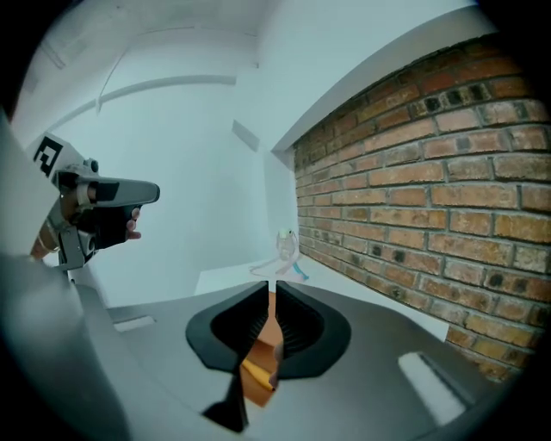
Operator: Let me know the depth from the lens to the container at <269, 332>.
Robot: ~22.0 centimetres.
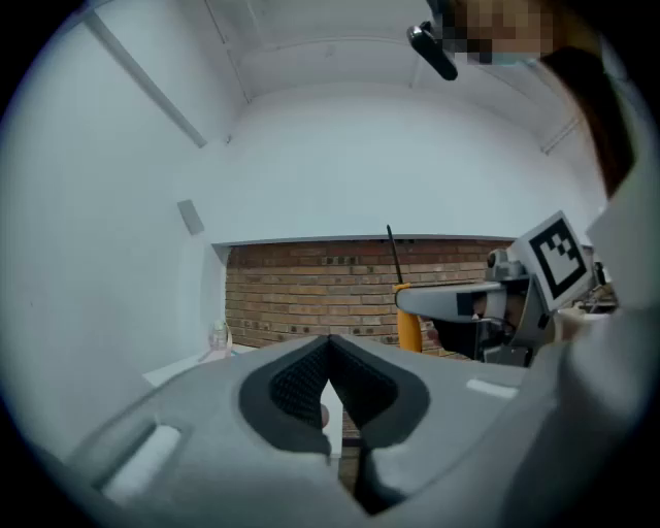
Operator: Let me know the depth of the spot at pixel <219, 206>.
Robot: ~90.0 centimetres.
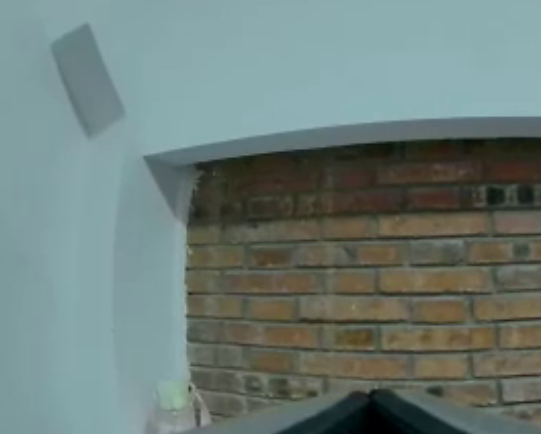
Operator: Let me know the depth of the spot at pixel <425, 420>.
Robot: ~6.9 centimetres.
